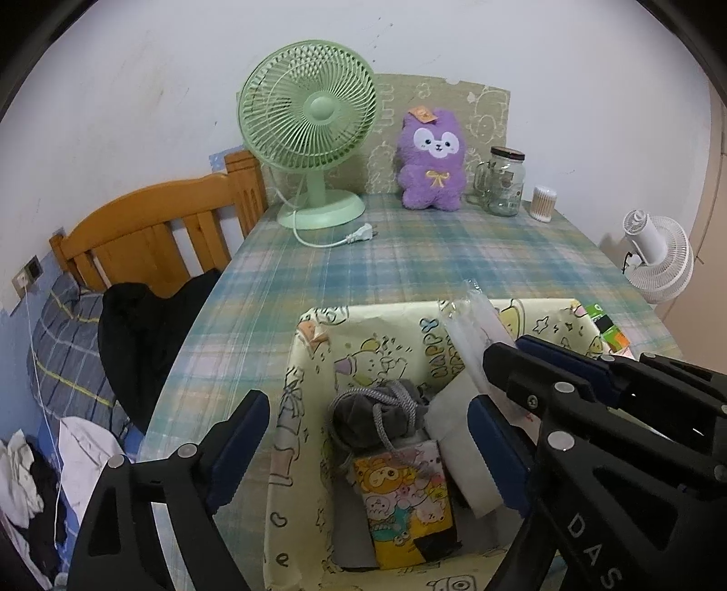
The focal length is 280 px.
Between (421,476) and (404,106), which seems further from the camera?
(404,106)

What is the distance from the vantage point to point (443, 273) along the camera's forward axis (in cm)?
35.5

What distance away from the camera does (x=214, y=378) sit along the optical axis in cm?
24.2

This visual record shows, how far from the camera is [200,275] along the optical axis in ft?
2.287

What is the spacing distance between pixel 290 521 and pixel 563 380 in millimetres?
113

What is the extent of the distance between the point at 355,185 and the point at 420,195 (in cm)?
16.8

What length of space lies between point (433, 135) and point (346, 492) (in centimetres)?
56.0

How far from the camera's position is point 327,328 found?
0.163 metres

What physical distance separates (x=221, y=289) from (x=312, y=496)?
322mm

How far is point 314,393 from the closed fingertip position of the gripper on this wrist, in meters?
0.033

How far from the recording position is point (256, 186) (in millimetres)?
524

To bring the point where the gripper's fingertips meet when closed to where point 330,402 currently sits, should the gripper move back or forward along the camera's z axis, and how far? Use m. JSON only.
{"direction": "forward", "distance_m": 0.041}

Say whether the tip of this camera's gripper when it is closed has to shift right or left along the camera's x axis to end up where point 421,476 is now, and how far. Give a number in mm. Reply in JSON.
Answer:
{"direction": "right", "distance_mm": 31}

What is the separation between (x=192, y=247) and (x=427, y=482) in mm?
765

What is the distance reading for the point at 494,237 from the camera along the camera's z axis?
430 mm

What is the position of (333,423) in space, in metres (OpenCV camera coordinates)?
(-0.021, 0.065, 0.164)

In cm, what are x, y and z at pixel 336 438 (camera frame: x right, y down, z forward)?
(-1.8, 7.4, 16.1)

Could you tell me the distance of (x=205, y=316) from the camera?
0.311 m

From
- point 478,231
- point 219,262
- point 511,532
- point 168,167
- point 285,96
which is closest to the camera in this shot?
point 511,532

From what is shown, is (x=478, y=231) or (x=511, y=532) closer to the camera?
(x=511, y=532)

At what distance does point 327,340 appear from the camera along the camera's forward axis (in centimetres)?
16.7

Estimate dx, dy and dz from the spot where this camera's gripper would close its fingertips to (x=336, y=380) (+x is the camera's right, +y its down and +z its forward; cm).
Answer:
(-2.1, 0.9, 6.2)

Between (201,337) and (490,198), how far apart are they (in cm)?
55.5

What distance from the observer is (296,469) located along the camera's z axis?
0.345 ft

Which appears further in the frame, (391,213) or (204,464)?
(391,213)

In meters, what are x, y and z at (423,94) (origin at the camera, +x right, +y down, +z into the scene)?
(0.116, -0.460, 0.432)

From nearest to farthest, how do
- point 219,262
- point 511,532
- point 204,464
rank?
point 204,464
point 511,532
point 219,262
